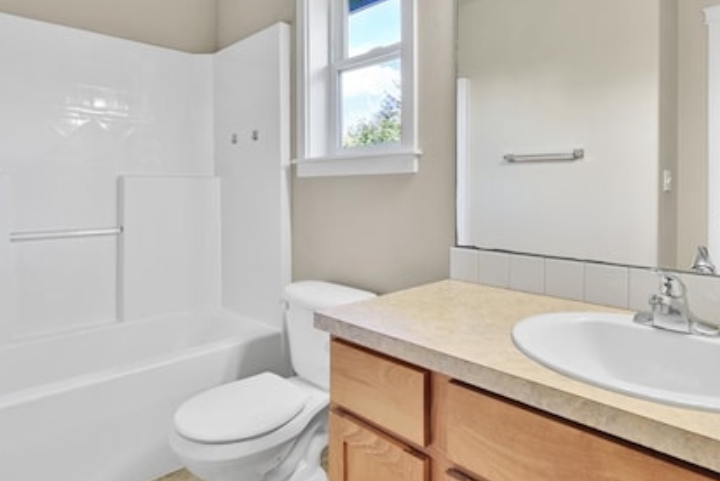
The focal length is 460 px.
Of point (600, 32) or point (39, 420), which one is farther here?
point (39, 420)

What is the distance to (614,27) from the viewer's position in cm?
111

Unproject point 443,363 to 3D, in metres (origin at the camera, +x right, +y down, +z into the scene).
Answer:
(0.16, 0.22, 0.87)

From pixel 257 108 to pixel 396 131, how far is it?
0.89 metres

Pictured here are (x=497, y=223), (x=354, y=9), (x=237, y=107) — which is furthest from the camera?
(x=237, y=107)

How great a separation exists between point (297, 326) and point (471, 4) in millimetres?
1377

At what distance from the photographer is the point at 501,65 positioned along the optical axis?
53.5 inches

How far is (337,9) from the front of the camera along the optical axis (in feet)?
6.89

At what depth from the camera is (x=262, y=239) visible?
245cm

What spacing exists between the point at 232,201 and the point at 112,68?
0.93 m

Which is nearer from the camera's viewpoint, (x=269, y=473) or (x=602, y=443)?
(x=602, y=443)

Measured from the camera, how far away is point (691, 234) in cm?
106

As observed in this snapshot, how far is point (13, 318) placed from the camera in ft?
7.35

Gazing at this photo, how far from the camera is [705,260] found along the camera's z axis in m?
1.04

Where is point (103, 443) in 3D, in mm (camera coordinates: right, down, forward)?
(-943, 737, 1853)

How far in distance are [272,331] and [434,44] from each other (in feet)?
5.01

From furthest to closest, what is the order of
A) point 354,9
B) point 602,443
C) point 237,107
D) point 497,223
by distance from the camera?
point 237,107, point 354,9, point 497,223, point 602,443

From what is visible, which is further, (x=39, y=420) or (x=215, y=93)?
(x=215, y=93)

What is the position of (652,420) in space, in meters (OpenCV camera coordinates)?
(0.38, 0.23, 0.62)

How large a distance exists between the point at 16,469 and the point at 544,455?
1759mm

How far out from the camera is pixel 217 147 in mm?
2769

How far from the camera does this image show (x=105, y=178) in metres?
2.46

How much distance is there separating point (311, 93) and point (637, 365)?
1.67 m
